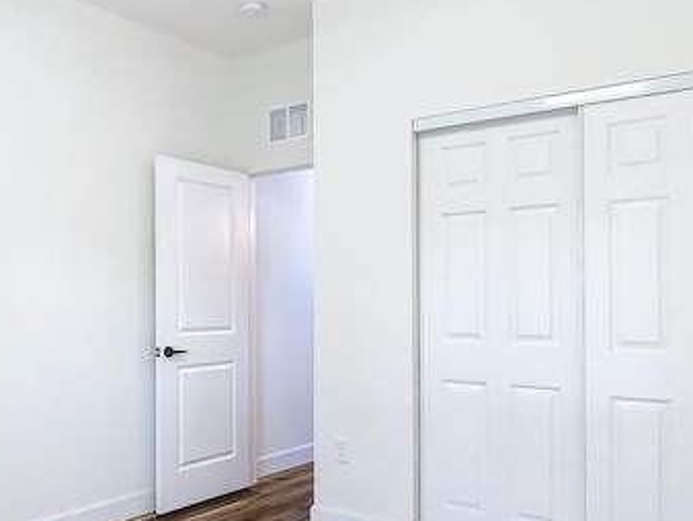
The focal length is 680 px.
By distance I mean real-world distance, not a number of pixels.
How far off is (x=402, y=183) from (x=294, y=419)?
2.38 meters

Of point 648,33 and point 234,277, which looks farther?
point 234,277

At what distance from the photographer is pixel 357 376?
3.61m

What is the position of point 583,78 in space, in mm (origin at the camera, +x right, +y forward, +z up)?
(1005, 3134, 772)

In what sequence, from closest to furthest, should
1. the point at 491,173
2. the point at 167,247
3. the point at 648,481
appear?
the point at 648,481
the point at 491,173
the point at 167,247

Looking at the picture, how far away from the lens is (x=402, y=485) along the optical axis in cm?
344

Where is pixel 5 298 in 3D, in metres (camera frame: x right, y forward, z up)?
(-1.75, 3.28, -0.19)

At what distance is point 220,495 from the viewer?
4.29 metres

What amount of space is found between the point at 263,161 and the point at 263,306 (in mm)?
1055

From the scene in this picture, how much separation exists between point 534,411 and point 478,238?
0.86 m

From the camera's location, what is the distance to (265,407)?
4.86m

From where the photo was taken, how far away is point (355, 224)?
3.68m

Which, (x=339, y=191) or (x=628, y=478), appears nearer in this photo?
(x=628, y=478)

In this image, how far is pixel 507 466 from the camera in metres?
3.26

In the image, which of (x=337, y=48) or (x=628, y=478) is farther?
(x=337, y=48)

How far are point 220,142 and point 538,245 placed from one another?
7.85 ft

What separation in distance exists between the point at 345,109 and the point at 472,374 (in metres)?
1.56

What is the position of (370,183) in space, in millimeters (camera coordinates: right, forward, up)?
(109, 3659, 397)

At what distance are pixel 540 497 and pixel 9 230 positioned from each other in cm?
291

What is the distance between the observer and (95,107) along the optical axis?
385cm

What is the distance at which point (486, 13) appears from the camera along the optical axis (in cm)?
339

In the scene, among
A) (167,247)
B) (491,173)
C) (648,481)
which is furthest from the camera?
(167,247)

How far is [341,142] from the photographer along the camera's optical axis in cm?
377
